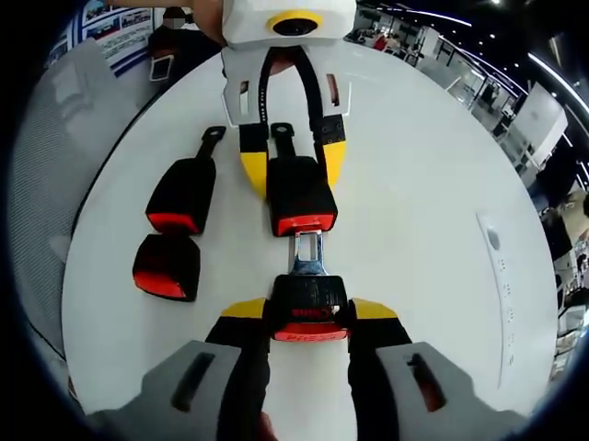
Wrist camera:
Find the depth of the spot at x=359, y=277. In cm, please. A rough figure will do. 15
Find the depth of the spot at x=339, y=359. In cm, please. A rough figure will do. 12
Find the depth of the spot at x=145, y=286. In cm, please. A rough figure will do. 10
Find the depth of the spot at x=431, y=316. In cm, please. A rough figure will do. 14
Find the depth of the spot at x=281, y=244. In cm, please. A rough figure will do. 16
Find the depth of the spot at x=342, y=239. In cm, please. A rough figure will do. 17
